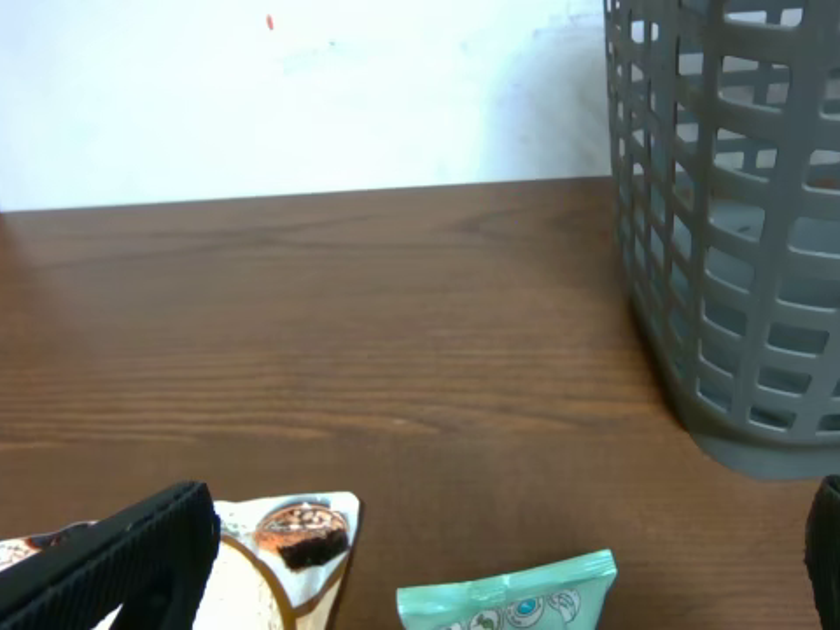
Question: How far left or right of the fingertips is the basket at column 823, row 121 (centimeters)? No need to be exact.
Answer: About 10 centimeters to the right.

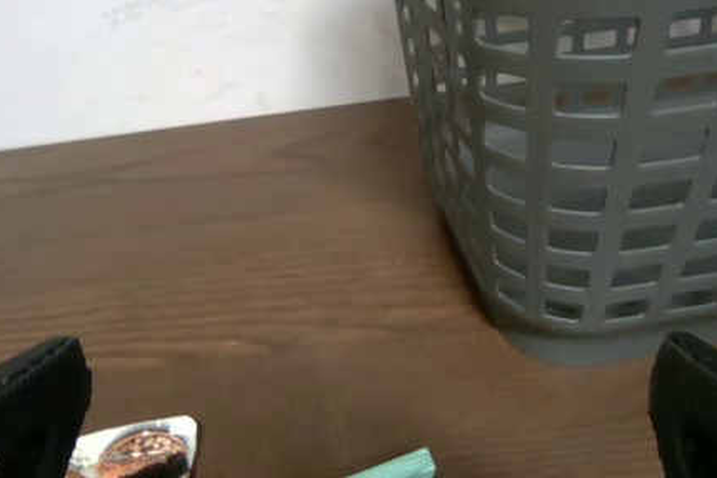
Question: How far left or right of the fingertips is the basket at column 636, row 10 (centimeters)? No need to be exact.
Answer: About 9 centimeters to the right.

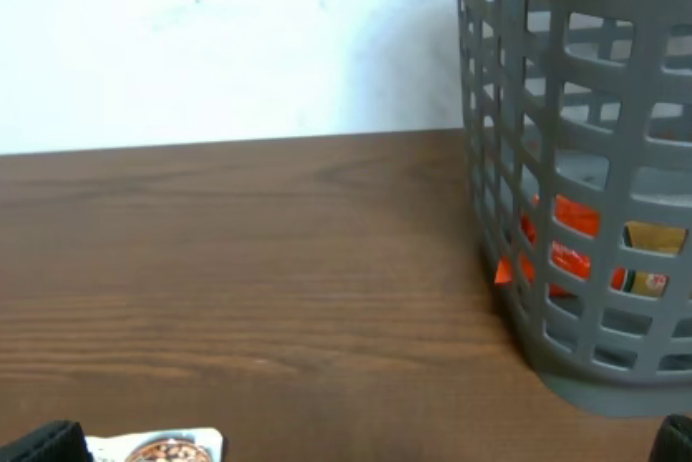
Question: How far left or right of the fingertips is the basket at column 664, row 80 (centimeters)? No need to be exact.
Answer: About 10 centimeters to the right.

